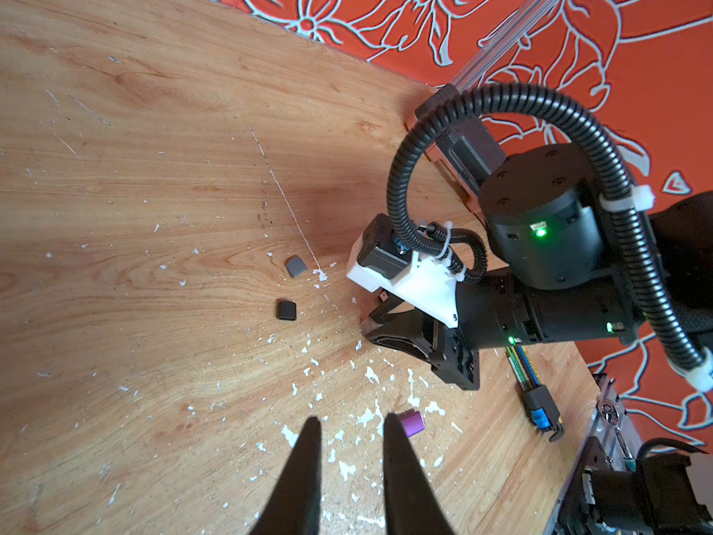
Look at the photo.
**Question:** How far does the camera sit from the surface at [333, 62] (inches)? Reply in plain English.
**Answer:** The surface at [333, 62] appears at a camera distance of 19.6 inches.

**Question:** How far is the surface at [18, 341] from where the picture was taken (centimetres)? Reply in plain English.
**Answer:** The distance from the camera to the surface at [18, 341] is 17.3 centimetres.

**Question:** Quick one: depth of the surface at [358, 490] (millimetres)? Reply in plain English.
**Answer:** Seen from the camera, the surface at [358, 490] lies at a depth of 260 millimetres.

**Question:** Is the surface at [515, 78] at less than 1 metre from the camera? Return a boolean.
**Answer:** true

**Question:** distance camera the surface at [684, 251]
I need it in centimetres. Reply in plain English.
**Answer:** Along the camera's viewing axis, the surface at [684, 251] is 15.4 centimetres out.

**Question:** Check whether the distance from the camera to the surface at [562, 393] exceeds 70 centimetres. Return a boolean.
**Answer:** false

